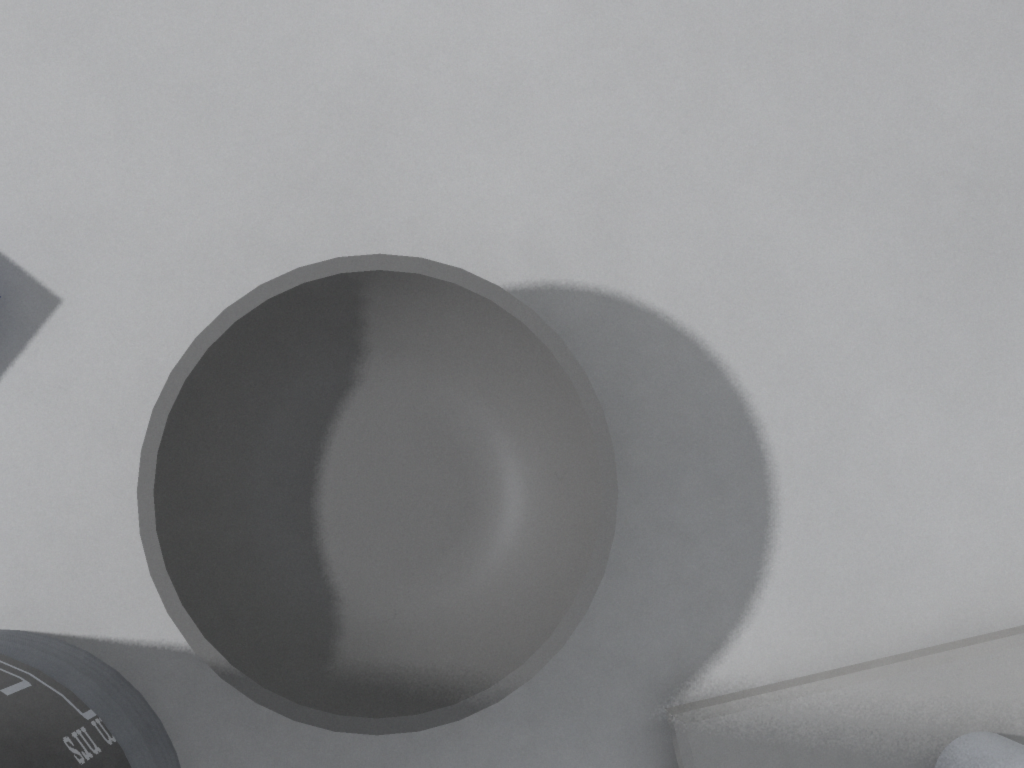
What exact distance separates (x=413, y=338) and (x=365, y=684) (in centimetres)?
6.6

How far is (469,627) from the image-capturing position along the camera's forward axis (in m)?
0.340

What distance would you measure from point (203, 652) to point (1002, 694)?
0.491 feet

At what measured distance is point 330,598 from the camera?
34.5 centimetres

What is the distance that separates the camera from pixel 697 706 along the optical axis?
34.1 centimetres

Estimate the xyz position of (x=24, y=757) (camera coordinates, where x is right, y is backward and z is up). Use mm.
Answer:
(-70, -257, -54)

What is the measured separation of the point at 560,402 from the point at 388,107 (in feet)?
0.235

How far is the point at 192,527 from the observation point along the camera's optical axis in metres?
0.333

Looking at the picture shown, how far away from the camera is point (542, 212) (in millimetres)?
356

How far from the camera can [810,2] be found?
36.0 cm

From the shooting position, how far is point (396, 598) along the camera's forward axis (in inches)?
13.62

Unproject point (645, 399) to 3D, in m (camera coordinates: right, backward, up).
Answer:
(0.027, -0.354, -0.003)

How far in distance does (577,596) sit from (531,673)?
16mm

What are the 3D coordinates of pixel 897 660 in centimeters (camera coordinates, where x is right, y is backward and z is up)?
(7.4, -34.1, -5.3)

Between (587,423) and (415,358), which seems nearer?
(587,423)

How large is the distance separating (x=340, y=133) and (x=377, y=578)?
0.292 ft

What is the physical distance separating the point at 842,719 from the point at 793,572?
0.032m

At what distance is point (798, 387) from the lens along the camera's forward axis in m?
0.355

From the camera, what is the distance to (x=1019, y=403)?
35.6 cm

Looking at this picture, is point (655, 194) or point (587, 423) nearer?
point (587, 423)

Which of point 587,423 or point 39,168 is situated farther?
point 39,168
